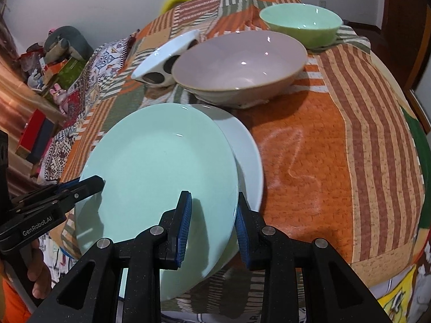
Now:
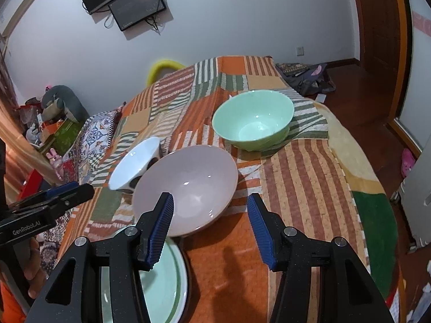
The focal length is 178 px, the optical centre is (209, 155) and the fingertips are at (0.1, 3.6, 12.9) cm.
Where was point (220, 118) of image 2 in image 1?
[268, 15]
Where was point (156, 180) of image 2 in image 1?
[198, 60]
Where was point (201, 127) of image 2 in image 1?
[241, 26]
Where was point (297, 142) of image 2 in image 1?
[346, 46]
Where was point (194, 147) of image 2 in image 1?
[243, 31]
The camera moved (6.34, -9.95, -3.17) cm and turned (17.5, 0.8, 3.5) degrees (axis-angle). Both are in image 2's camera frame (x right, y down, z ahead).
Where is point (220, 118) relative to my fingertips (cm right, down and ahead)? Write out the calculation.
In image 1: (268, 15)
Lens distortion: too large to triangulate
Depth ≈ 32.2 cm
Right of the camera = (x - centre x) · depth / focal length = (220 - 209) · 32.2 / 178 = 2.0 cm
Down from the camera = (y - centre y) · depth / focal length = (118 - 155) · 32.2 / 178 = -6.7 cm
Offset = (right, down, depth) - fingertips = (2.0, -6.7, 32.2) - (0.1, 3.6, 12.9) = (1.9, -10.3, 19.3) cm
If I closed now, would that point be between the fingertips? no
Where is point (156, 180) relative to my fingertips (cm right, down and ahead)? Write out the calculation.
In image 1: (198, 60)
Lens distortion: too large to triangulate
Depth ≈ 27.6 cm
Right of the camera ≈ -8.5 cm
Down from the camera ≈ 4.2 cm
Offset = (right, down, depth) - fingertips = (-8.5, 4.2, 27.6) - (0.1, 3.6, 12.9) = (-8.6, 0.6, 14.7) cm
If I closed now, would that point be between the fingertips? no
